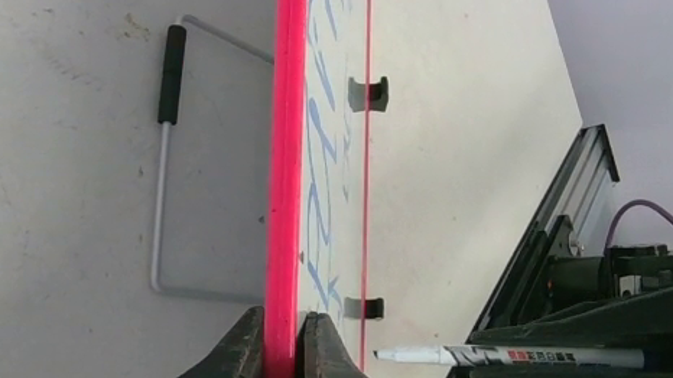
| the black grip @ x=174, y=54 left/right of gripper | left |
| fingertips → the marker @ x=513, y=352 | 0.169 metres |
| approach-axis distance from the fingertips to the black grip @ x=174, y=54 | 0.213 metres |
